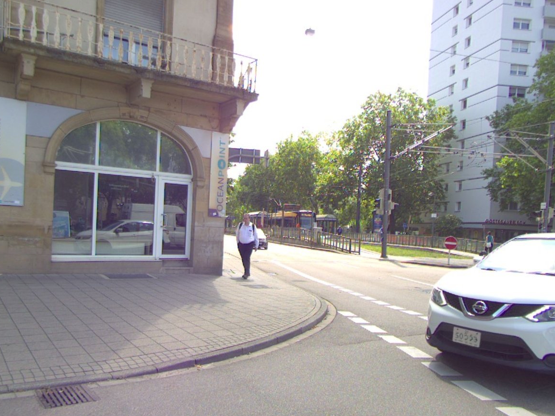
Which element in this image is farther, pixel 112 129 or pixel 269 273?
pixel 269 273

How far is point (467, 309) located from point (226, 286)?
567 centimetres

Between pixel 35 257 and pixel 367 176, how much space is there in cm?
6494

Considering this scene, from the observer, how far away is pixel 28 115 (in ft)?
32.5

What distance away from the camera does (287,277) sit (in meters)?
14.7

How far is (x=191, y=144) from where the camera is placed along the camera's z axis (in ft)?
40.6

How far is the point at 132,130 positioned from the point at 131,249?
9.54ft

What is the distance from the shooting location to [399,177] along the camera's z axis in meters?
74.3

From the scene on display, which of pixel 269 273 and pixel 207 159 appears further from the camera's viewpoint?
pixel 269 273

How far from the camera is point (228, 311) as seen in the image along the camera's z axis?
7.54 meters

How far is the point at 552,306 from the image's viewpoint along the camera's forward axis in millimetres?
5209

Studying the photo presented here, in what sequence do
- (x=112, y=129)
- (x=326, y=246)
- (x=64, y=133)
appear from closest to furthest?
1. (x=64, y=133)
2. (x=112, y=129)
3. (x=326, y=246)

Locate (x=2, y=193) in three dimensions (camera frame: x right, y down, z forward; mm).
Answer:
(-5896, -318, 9497)

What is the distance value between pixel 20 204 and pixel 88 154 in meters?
2.04

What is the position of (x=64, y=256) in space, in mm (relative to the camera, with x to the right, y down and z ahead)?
(-5009, 1083, 10502)

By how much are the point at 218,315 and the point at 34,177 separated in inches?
223

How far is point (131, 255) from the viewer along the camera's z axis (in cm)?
1155

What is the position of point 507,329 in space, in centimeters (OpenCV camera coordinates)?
(239, 124, 529)

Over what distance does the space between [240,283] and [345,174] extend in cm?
6169

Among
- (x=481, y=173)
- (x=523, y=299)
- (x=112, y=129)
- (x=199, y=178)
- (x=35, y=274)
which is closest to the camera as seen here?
(x=523, y=299)

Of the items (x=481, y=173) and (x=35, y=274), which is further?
(x=481, y=173)

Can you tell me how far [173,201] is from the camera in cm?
1692

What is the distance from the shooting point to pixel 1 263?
9.47 metres
